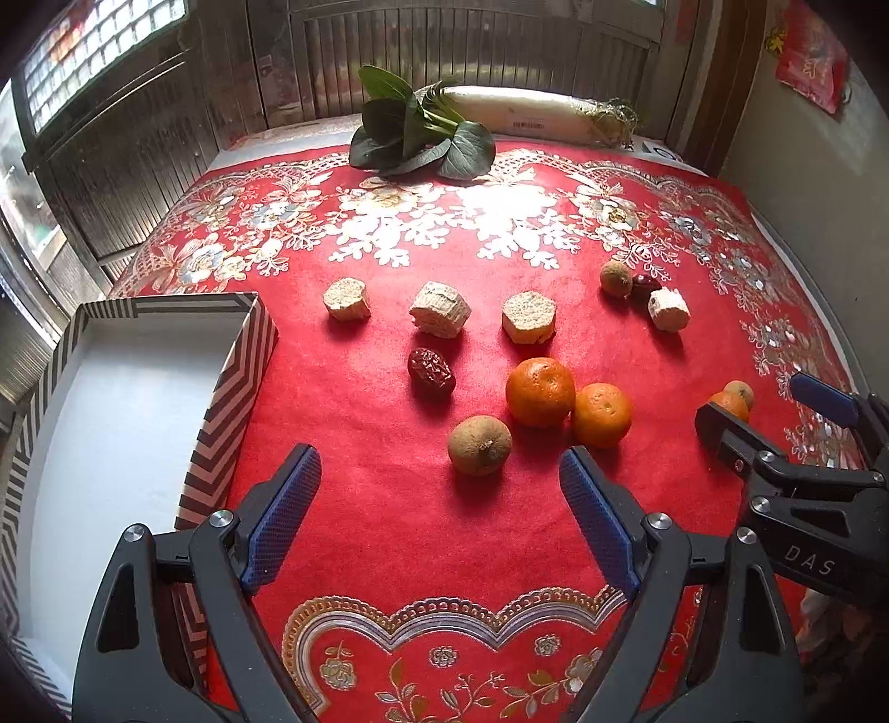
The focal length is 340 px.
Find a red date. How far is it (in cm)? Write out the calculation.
Pixel: (431, 371)
Endpoints: (419, 347), (442, 399)
Span in the image = sqrt((442 - 419)**2 + (399 - 347)**2) = 57 px
True span ~ 2.8 cm
Depth = focal length * true span / span in the image = 340 * 2.8 / 57 = 16.7 cm
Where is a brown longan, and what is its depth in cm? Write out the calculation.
Pixel: (479, 445)
Endpoints: (449, 457), (510, 434)
Span in the image = sqrt((510 - 449)**2 + (457 - 434)**2) = 65 px
True span ~ 2.8 cm
Depth = focal length * true span / span in the image = 340 * 2.8 / 65 = 14.6 cm
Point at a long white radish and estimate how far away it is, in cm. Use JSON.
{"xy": [534, 114], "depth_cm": 33.9}
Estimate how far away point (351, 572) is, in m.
0.127
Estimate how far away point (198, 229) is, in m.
0.266
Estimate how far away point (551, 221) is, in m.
0.264
